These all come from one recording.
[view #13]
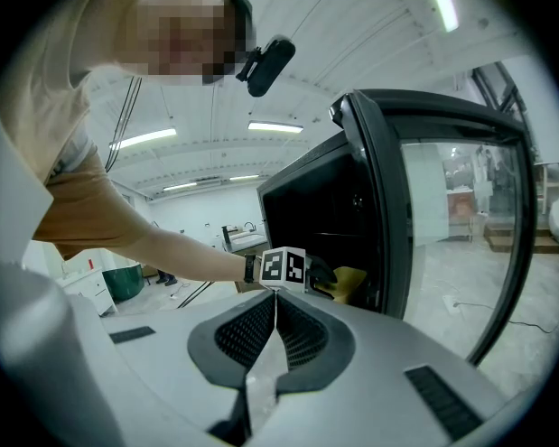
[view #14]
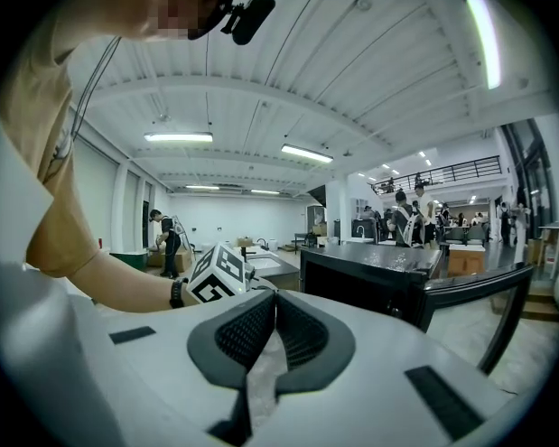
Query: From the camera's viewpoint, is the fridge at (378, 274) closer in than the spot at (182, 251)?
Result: yes
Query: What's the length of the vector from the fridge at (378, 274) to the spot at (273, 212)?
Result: approx. 515 cm
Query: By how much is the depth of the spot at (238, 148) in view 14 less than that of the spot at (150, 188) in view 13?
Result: 45 cm
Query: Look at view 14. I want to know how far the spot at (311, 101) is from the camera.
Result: approx. 154 cm
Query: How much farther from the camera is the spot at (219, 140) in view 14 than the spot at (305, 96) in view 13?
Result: 68 cm
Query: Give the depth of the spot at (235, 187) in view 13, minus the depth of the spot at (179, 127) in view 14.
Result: 314 cm
